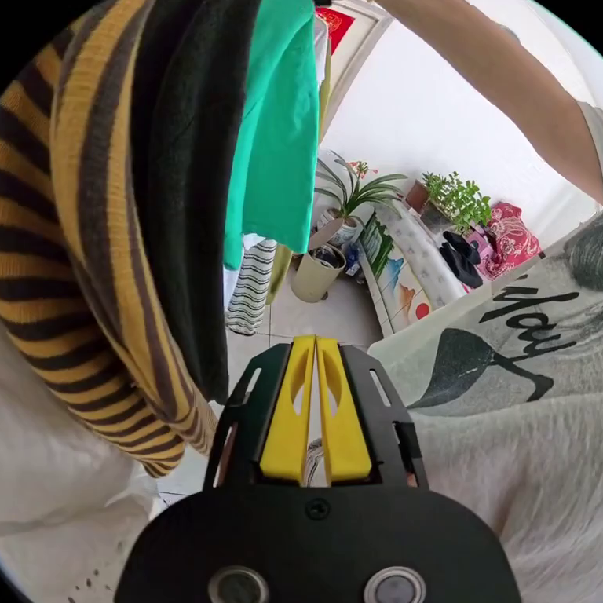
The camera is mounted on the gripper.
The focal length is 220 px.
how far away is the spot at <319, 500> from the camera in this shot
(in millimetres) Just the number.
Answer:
40
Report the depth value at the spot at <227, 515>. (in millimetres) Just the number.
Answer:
36
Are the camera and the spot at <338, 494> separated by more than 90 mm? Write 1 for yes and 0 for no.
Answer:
0
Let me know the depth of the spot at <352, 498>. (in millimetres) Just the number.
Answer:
40
